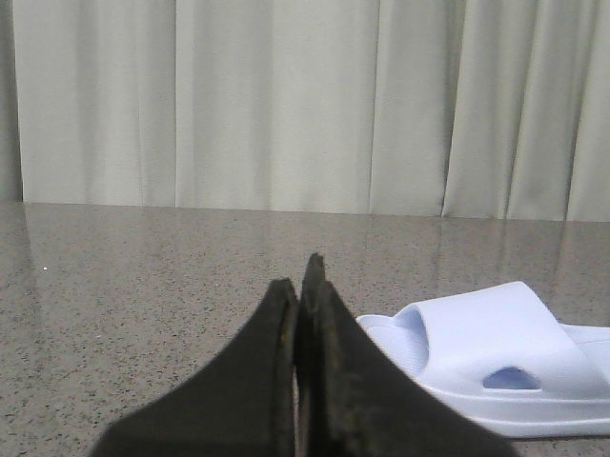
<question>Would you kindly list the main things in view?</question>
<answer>Gripper, white slipper-like object, speckled surface, pale curtain.</answer>
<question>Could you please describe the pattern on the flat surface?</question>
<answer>It has a fine, speckled pattern in brown and grey tones.</answer>
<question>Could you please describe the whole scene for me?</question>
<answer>A dark gripper reaches in from the bottom of the view over a flat surface. A pale object shaped like a slipper rests on the right side, partly out of frame. Light, pleated curtain-like material hangs in the background.</answer>
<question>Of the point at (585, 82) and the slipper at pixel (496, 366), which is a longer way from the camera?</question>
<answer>the point at (585, 82)</answer>
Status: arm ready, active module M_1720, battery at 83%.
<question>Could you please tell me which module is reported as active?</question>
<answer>The active module is M_1720.</answer>
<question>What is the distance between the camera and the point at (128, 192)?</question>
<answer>roughly 0.754 m</answer>
